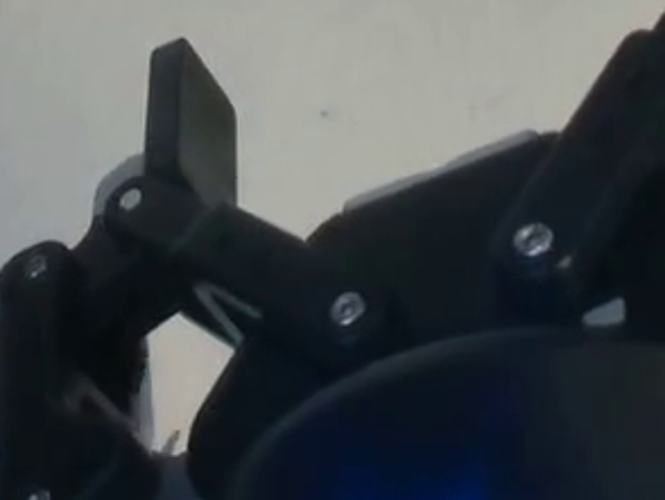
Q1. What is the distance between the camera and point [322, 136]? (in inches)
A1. Roughly 25.1 in from the viewpoint.

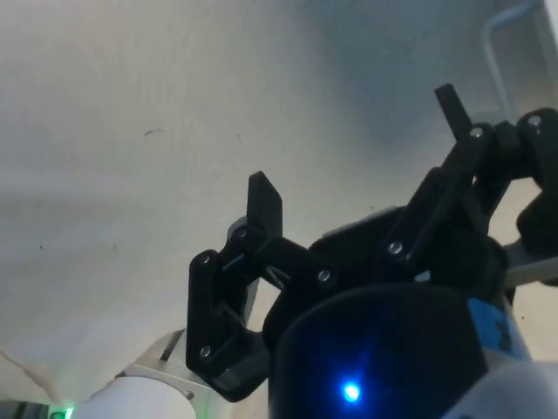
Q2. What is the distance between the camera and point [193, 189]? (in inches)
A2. Roughly 20.4 in from the viewpoint.

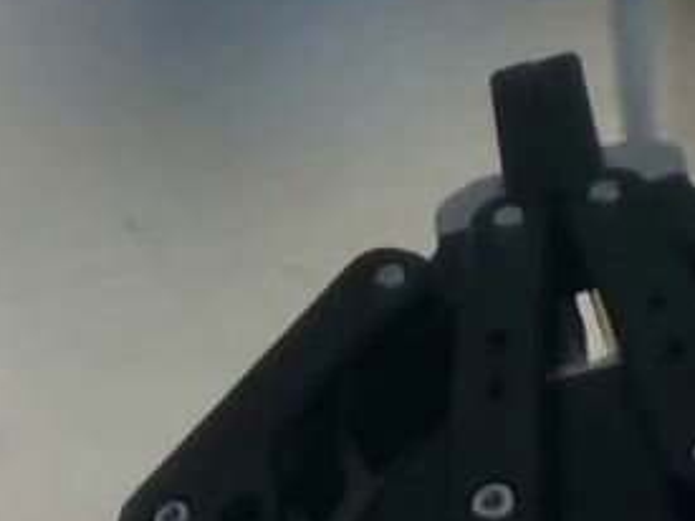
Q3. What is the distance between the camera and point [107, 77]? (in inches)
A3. Roughly 19.3 in from the viewpoint.

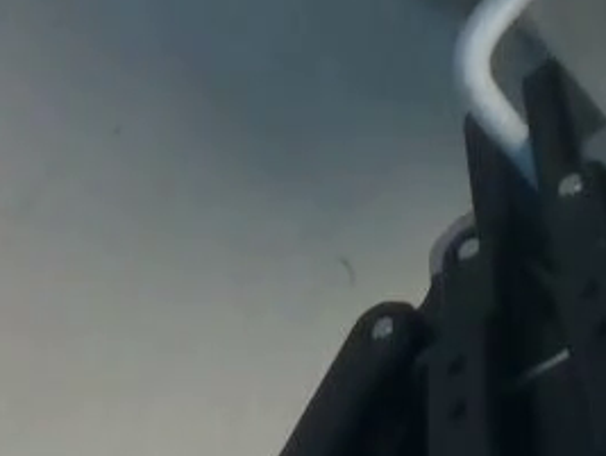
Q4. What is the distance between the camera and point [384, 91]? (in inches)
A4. Roughly 21.7 in from the viewpoint.

